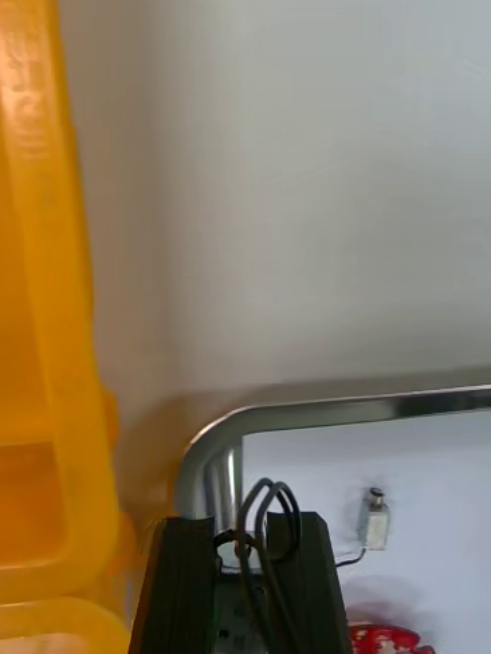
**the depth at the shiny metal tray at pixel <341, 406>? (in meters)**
Maybe 0.21 meters.

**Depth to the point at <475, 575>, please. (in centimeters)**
It's 29 centimeters away.

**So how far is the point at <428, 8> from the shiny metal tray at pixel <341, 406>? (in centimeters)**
Looks like 16 centimeters.

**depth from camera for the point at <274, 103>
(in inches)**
Somewhere near 8 inches.

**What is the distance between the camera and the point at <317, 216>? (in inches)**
Somewhere near 8 inches.

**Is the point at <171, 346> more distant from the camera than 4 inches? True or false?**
True

